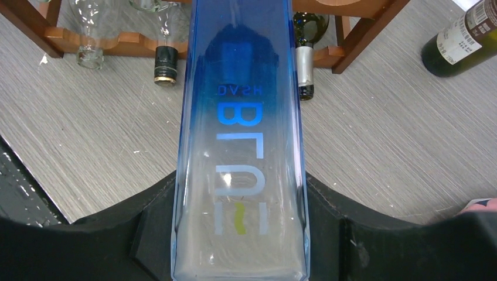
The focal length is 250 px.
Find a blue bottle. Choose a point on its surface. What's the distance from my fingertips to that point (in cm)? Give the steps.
Where the fingertips would meet: at (240, 174), depth: about 14.9 cm
Blue bottle: at (240, 237), depth: about 10.4 cm
Ahead = object depth - fingertip depth = 10.4 - 14.9 = -4.5 cm
Right of the fingertips: about 0.1 cm
Down from the fingertips: about 2.1 cm
Distance = sqrt(ahead^2 + right^2 + down^2) = sqrt((-4.5)^2 + 0.1^2 + 2.1^2) = 5.0 cm
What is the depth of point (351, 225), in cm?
7.0
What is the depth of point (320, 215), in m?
0.098
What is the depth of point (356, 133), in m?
0.377
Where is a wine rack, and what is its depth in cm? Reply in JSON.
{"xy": [35, 20], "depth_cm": 30.3}
